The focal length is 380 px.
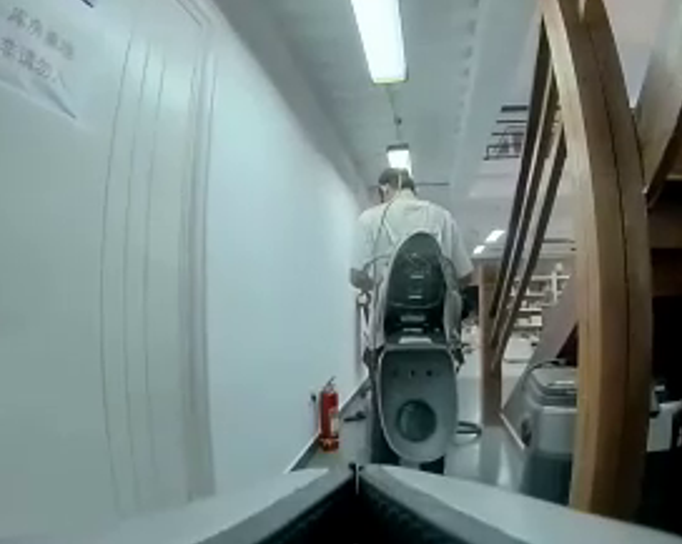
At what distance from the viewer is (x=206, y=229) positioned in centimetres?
143.9

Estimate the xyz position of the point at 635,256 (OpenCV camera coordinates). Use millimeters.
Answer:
(853, -46, 924)

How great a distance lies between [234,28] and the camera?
1656 mm

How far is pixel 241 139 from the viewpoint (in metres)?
1.758

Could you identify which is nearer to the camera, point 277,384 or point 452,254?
point 452,254

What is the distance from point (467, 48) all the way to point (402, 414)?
253.0 centimetres

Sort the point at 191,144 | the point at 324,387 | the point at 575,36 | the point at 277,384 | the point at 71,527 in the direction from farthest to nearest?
the point at 324,387 → the point at 277,384 → the point at 191,144 → the point at 575,36 → the point at 71,527

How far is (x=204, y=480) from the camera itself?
1309 mm

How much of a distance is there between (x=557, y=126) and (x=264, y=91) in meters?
1.536

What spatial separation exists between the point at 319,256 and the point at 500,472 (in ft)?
6.801

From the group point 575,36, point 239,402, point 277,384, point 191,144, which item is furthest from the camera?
point 277,384

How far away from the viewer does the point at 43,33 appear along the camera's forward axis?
0.712 m

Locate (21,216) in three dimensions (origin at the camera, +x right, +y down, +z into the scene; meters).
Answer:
(-0.726, -0.126, 0.713)

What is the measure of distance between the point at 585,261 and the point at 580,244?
6.9 cm

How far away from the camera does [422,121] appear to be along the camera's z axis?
3610 millimetres

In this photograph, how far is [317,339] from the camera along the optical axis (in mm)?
2925

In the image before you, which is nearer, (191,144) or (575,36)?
(575,36)

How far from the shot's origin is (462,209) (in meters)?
5.068

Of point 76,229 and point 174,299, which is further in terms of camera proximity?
point 174,299

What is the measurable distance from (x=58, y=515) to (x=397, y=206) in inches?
68.18

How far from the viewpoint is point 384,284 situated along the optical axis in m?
1.664

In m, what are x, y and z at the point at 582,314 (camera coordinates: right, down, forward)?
(0.767, 0.135, 1.067)

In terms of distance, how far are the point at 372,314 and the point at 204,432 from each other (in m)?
0.882
